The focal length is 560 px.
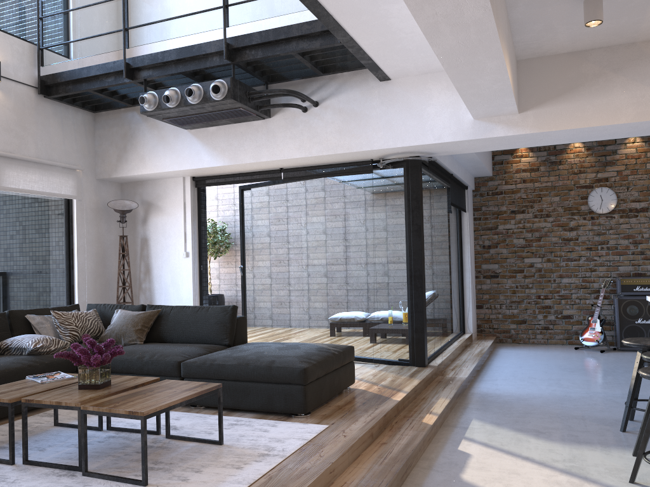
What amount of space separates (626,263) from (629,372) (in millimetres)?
2136

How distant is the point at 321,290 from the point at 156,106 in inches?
101

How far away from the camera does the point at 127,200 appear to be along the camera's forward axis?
6.46m

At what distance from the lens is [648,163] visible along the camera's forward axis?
7429mm

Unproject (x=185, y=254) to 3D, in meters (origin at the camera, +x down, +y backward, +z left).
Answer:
(0.03, -6.32, 1.56)

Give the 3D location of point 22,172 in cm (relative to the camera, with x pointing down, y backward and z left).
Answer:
(-77, -546, 294)

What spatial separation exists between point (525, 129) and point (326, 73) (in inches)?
73.5

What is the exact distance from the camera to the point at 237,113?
5.27 m

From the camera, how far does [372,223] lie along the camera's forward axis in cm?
583

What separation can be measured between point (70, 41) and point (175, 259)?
2.46 meters

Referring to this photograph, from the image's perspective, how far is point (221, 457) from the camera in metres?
3.02

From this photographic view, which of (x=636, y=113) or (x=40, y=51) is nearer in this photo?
(x=636, y=113)

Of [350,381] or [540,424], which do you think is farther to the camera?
[350,381]

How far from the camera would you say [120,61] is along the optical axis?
529 cm

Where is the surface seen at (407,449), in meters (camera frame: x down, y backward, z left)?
(1.19, -3.37, -0.49)

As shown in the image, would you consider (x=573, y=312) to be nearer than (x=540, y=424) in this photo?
No

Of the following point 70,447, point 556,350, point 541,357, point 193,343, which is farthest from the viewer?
point 556,350

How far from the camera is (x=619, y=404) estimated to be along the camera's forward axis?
4653 millimetres

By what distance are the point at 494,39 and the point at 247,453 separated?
262 centimetres

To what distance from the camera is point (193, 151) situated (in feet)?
19.2

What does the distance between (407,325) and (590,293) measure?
11.5 feet

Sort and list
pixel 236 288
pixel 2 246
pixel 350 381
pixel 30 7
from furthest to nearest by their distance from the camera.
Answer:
pixel 236 288 → pixel 30 7 → pixel 2 246 → pixel 350 381

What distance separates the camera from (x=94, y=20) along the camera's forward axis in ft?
17.7
